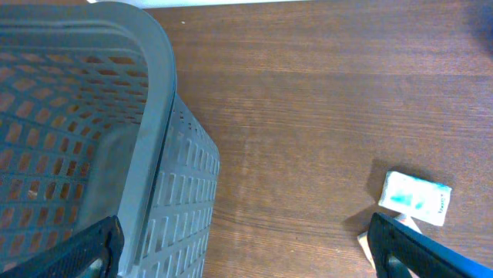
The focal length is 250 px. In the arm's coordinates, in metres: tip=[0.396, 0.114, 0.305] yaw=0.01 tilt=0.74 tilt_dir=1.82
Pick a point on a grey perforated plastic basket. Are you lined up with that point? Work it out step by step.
Grey perforated plastic basket: pixel (108, 149)
Spot straight below the gripper: (288, 211)
Gap right in the image ~ -0.317 m
Gap up in the image ~ 0.105 m
Image right, in the arm's axes = (cos(yaw), sin(yaw)) = (cos(0.01), sin(0.01)) = (1.000, 0.010)
Image up, in the arm's axes = (-sin(yaw), cos(yaw)) = (-0.010, 1.000)
Move = gap right * image right + gap up * image up = -0.317 * (1.000, 0.010) + 0.105 * (-0.010, 1.000) = (-0.318, 0.102) m
Target = tip + move = (0.396, 0.114) + (-0.318, 0.102) = (0.078, 0.216) m
Length of the move = sqrt((-0.318)**2 + 0.102**2) = 0.334 m
Lined up (within 0.02 m)? 0.334 >= 0.02, so no
